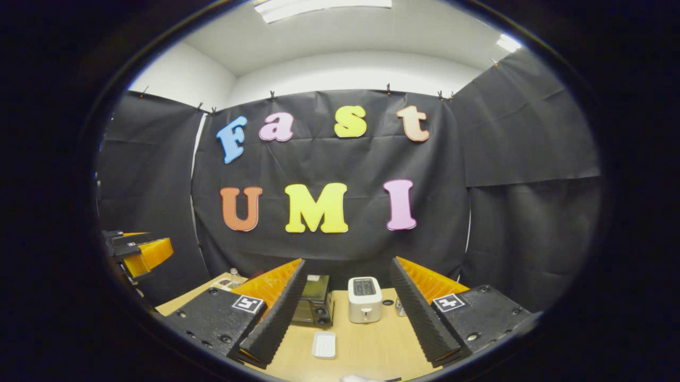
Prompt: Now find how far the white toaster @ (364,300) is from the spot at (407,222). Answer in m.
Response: 0.525 meters

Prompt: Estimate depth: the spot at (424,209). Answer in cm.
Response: 86.6 centimeters

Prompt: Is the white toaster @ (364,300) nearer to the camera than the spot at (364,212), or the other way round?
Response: the white toaster @ (364,300)

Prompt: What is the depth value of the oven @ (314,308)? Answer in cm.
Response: 42.0 centimeters

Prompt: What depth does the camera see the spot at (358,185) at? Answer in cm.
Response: 92.0 centimeters

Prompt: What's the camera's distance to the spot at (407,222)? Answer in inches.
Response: 33.8 inches

